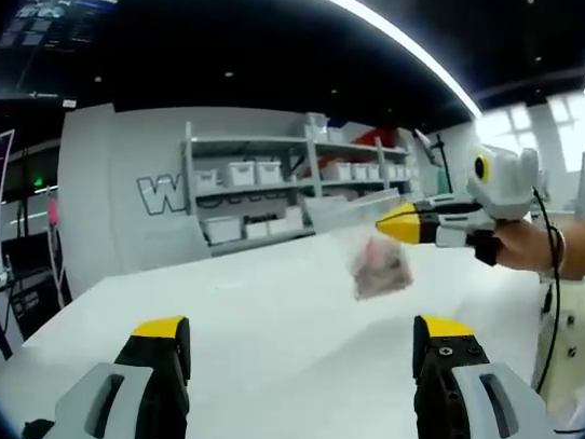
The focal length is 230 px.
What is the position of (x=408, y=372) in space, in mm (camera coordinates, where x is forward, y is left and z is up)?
(141, -96, -129)

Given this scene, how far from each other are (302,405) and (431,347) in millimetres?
119

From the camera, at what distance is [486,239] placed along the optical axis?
0.604 feet

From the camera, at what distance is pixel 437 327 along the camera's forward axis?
0.081 meters

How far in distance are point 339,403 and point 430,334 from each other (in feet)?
0.338

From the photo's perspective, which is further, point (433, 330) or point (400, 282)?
point (400, 282)

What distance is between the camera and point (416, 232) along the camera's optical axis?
7.92 inches

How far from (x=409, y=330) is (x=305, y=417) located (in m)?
0.155

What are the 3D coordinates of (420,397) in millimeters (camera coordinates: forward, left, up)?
(57, -48, -68)

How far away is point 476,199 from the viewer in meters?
0.192

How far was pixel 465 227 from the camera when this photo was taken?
17.8cm

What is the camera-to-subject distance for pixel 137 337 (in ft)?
0.258

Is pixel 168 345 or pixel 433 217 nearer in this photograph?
pixel 168 345

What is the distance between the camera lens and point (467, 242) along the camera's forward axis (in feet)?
0.606

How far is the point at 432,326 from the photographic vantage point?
0.271ft

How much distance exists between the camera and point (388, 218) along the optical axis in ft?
0.714

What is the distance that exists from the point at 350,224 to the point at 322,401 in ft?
0.555

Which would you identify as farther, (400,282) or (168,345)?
(400,282)

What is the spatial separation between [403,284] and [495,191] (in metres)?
0.140

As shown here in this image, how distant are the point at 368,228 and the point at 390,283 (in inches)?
2.50

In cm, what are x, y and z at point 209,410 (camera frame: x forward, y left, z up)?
(12.3, 6.7, -14.7)
